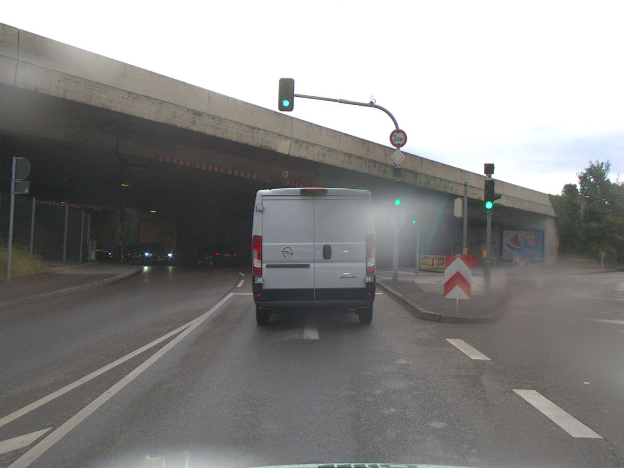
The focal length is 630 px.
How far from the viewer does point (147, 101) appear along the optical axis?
23694mm

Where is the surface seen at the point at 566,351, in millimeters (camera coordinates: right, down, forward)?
(3462, 1530, 8466)

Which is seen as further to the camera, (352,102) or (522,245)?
(522,245)

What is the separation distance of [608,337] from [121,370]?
739 cm

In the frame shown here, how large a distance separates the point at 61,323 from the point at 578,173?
203 feet

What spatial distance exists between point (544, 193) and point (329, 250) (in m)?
48.8

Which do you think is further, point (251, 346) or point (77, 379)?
point (251, 346)

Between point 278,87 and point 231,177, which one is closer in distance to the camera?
point 278,87

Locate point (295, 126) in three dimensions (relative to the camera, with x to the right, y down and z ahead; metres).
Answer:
(-0.79, -4.87, 29.87)

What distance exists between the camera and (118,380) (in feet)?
21.7

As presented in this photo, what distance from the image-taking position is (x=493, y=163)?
56.3 feet

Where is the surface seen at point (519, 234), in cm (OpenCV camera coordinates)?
(1860, 4, 5590)

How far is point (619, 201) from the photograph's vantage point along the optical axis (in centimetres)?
6335

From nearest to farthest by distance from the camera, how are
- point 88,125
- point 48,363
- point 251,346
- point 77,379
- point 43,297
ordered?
point 77,379
point 48,363
point 251,346
point 43,297
point 88,125

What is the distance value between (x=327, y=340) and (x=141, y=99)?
17.0 m

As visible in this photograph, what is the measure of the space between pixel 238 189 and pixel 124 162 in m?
9.73

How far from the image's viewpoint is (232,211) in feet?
178

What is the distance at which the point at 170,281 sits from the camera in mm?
20473

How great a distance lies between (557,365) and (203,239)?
5291 cm

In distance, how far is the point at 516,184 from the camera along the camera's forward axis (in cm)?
4944

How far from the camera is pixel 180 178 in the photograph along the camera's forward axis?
33.5m

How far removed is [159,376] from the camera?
675 cm

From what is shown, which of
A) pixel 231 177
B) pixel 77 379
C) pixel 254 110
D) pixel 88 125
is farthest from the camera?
pixel 231 177
